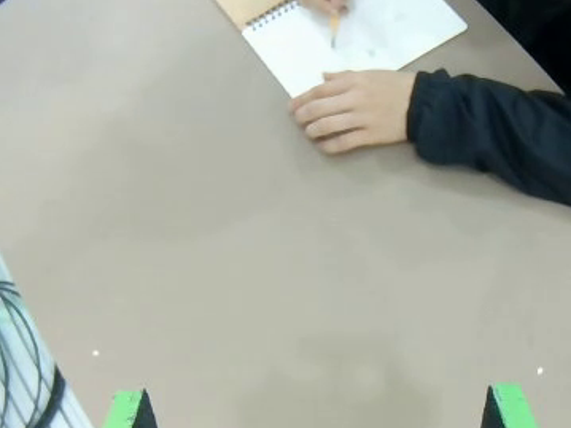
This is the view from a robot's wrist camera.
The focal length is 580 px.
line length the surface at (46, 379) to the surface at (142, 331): 0.235 m
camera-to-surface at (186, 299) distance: 0.545 m
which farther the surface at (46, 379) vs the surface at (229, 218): the surface at (46, 379)
